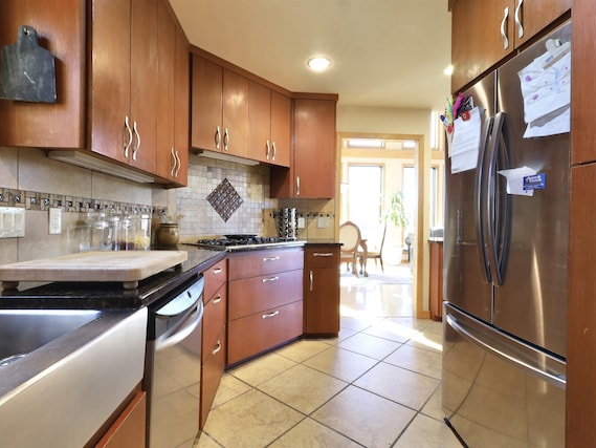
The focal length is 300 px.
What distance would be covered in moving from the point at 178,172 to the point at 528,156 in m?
1.87

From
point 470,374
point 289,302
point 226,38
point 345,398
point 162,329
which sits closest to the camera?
point 162,329

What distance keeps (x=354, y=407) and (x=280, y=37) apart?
2.38 m

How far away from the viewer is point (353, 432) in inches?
57.8

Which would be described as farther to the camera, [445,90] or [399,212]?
[399,212]

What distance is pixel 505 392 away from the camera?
3.82 ft

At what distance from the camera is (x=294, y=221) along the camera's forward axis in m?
3.02

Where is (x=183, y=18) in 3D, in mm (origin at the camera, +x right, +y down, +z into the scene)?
(-713, -1283, 1865)

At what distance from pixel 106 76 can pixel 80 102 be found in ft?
0.60

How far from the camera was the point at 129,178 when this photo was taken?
6.08 ft

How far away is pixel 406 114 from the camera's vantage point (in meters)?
3.32

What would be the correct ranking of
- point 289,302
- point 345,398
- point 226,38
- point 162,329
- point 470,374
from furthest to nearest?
point 289,302
point 226,38
point 345,398
point 470,374
point 162,329

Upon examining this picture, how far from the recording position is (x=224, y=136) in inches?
94.1

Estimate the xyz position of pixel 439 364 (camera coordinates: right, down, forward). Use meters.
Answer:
(1.03, 1.03, 2.17)

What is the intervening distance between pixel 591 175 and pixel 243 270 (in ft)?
5.93

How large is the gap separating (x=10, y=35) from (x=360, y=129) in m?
2.85

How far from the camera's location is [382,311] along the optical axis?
3.48m

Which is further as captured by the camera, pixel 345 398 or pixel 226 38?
pixel 226 38

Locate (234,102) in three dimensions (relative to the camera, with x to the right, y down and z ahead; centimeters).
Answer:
(-53, -100, 245)

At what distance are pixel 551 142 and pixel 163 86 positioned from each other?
186cm

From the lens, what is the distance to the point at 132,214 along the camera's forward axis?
1.76 m

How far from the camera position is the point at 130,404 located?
2.35 feet

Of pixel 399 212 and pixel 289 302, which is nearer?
pixel 289 302
